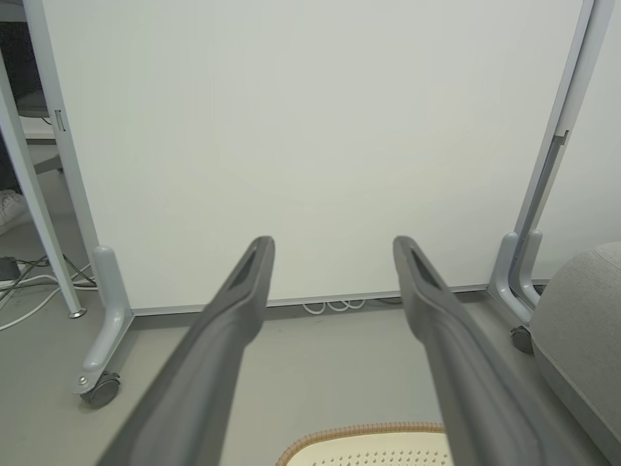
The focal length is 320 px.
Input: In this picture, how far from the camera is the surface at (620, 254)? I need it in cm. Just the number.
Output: 48.5
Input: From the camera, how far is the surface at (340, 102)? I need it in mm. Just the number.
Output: 598
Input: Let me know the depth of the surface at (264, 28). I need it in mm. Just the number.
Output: 534
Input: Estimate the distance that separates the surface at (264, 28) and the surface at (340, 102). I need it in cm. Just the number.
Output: 17.8
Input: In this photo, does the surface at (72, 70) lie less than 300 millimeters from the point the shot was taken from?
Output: no
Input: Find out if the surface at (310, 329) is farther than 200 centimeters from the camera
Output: no
